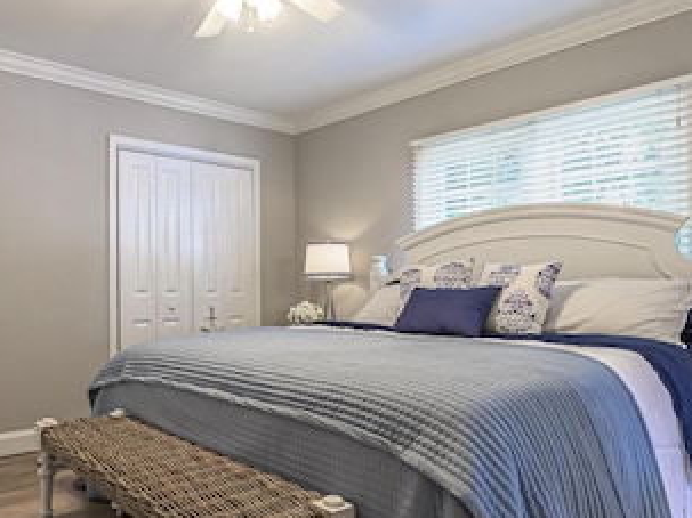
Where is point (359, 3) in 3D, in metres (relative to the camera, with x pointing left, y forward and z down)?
(-0.03, 3.10, -1.29)

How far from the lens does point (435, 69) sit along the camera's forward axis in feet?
13.6

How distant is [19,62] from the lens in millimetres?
3358

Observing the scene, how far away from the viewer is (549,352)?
2190 mm

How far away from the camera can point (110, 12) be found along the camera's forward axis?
2913mm

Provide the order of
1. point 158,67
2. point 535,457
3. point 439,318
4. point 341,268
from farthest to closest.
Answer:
1. point 341,268
2. point 158,67
3. point 439,318
4. point 535,457

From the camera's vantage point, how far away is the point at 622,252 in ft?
11.0

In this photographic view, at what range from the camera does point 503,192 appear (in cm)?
390

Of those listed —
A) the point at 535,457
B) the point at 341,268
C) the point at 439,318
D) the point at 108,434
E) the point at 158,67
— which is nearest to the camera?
the point at 535,457

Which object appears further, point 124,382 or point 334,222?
point 334,222

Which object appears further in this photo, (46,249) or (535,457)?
(46,249)

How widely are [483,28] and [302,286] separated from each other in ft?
8.06

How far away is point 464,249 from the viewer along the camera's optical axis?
392cm

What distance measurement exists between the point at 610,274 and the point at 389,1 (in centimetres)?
181

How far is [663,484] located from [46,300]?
10.7 ft

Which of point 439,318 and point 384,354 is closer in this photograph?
point 384,354

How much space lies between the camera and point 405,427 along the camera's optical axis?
4.81 ft

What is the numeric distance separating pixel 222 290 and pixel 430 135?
75.5 inches

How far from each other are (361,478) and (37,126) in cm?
312

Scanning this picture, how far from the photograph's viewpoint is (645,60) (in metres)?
3.43

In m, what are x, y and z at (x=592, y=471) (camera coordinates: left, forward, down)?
(-0.61, 1.65, 0.55)

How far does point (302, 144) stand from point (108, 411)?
317cm

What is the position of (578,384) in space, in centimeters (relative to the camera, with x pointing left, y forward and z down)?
(-63, 179, 36)
